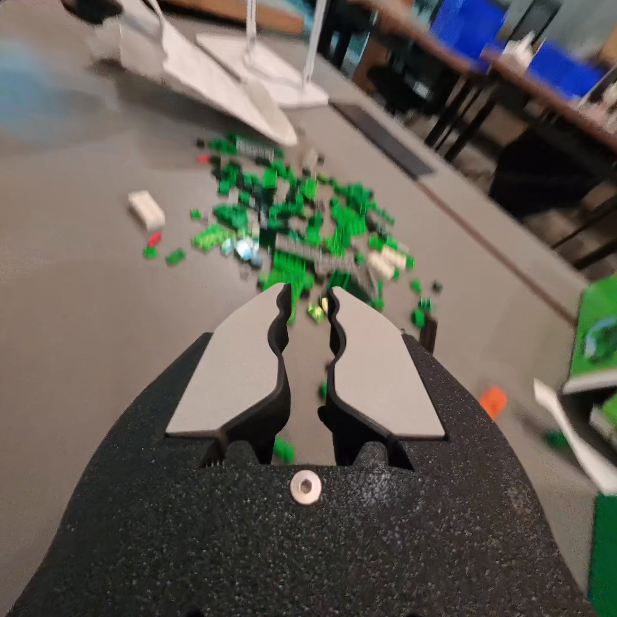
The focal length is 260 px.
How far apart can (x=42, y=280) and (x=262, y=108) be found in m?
0.346

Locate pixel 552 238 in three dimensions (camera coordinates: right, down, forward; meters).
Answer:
(2.390, -0.685, 2.535)

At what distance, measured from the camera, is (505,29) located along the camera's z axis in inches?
104.57

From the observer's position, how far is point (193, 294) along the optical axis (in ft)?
0.689

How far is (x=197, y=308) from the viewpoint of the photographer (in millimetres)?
205

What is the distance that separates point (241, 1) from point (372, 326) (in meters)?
0.801

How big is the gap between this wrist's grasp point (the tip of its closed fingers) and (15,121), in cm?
33.2

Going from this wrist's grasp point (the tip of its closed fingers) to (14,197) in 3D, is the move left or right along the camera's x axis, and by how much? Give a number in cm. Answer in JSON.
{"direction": "left", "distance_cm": 23.0}

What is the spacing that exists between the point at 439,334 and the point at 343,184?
24.6 centimetres

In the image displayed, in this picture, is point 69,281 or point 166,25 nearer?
point 69,281

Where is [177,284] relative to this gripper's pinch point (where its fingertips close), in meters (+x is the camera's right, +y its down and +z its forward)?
(-0.106, -0.010, 0.067)

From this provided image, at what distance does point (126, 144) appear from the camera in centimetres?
27.3

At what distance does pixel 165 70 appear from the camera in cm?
26.1

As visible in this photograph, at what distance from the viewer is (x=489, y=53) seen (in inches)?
46.89

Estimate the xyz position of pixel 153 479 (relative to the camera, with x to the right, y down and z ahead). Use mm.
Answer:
(-32, 35, 54)

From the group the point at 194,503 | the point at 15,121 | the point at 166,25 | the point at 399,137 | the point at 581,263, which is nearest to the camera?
the point at 194,503

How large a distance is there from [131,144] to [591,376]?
1.811 ft

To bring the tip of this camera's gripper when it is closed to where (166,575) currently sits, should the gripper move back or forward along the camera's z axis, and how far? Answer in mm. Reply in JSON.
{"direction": "back", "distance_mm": 104}

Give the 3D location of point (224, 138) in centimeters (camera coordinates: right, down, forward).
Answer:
(-11.0, -22.2, 33.8)

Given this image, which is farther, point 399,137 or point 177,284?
point 399,137

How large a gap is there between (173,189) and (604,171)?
1696 millimetres

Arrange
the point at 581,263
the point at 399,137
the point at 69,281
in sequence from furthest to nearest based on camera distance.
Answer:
the point at 581,263
the point at 399,137
the point at 69,281

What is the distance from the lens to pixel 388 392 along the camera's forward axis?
0.239 ft

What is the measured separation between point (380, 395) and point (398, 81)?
8.575 ft

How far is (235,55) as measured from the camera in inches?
18.93

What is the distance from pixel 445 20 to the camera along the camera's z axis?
1381 millimetres

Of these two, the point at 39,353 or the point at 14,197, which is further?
the point at 14,197
